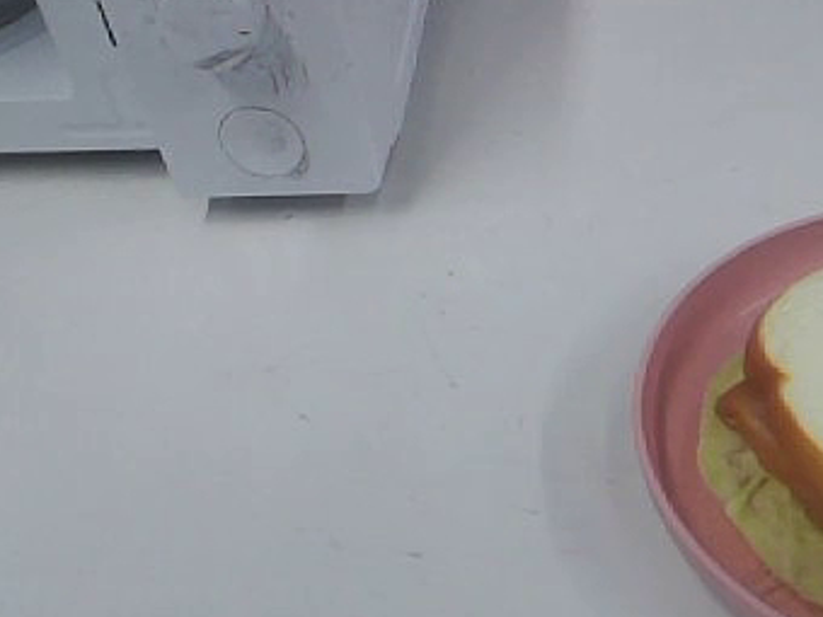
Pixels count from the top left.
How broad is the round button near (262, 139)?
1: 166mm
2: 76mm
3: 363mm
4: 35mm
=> 4
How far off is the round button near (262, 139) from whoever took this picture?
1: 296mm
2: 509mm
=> 2
